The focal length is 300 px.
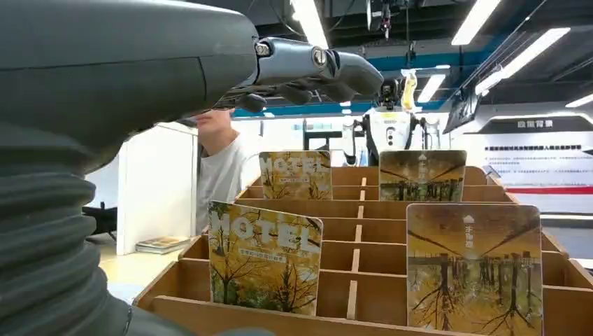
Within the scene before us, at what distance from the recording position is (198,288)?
150 mm

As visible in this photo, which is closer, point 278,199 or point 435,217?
point 435,217

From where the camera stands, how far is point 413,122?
1453 millimetres

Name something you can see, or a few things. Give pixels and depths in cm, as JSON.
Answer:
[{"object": "cards", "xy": [265, 256], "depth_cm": 12.1}]

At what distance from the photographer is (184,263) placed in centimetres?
15.3

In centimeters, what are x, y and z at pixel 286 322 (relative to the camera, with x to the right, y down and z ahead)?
(-0.6, 5.8, 11.3)

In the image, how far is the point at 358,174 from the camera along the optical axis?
0.774ft

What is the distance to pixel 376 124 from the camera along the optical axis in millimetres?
1461

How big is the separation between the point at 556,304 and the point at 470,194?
0.087 m

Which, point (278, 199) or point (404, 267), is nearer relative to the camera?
point (404, 267)

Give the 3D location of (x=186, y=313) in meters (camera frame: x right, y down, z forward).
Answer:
(-0.049, 0.061, 0.127)

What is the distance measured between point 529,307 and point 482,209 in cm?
4.1

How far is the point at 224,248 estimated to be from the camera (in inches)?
4.90

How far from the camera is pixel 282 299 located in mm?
125

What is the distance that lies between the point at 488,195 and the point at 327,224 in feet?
0.347

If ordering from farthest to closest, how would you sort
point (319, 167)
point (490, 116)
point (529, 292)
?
point (490, 116), point (319, 167), point (529, 292)

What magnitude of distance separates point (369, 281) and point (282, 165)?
100 millimetres

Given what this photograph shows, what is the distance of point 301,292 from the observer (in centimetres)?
12.2
